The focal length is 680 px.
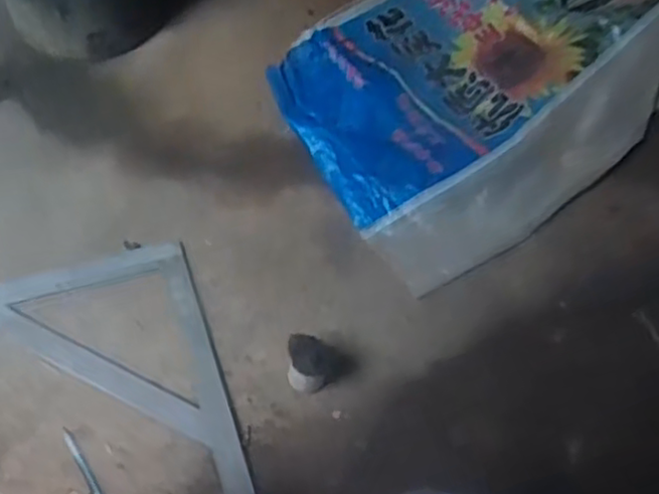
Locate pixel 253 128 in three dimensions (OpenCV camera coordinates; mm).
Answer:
(-133, -197, 1188)

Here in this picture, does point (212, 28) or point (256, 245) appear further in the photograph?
point (212, 28)

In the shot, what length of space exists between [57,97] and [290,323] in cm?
56.6

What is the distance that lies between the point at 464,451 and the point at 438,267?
283mm

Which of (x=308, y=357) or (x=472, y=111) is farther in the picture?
(x=472, y=111)

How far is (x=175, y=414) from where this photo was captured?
0.927 m

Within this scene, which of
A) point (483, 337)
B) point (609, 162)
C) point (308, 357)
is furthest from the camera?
point (609, 162)

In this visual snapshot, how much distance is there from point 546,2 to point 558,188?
15.68 inches

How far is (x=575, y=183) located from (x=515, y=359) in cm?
32.7

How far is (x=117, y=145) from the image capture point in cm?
114.5

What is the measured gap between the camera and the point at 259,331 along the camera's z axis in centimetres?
101.5

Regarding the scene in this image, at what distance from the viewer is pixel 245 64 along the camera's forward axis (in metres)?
1.260

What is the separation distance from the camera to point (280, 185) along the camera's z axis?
44.99 inches

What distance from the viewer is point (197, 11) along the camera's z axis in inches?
52.85

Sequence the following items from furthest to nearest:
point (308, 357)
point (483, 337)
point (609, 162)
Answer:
point (609, 162) → point (483, 337) → point (308, 357)

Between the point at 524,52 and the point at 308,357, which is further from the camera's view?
the point at 524,52

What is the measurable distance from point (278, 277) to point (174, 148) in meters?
0.293

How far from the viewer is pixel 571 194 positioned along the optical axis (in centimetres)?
116.7

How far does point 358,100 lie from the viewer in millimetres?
1249

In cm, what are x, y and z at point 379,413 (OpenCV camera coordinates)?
(7.3, 24.4, 98.7)

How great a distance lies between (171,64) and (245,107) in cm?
17.0

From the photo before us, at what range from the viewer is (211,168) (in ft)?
3.764

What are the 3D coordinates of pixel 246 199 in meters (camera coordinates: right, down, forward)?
(-0.136, -0.074, 1.125)
